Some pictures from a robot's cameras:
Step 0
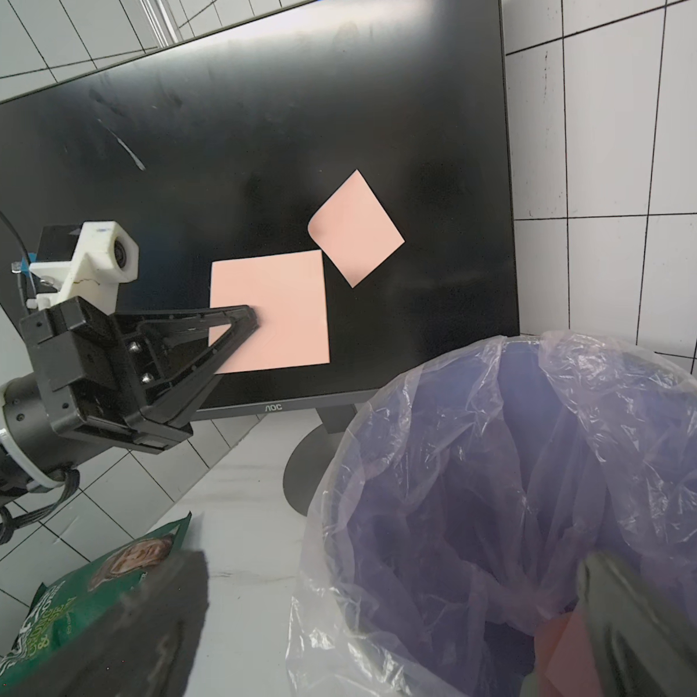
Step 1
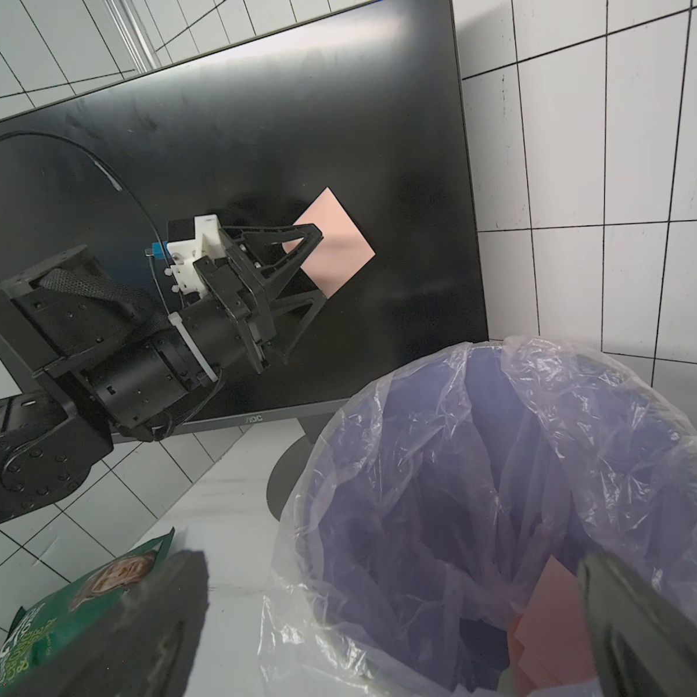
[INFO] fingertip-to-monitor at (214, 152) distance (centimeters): 40.4
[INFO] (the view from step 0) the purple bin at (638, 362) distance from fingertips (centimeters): 24.8
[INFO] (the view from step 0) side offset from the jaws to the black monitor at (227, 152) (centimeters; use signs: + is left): 16.5
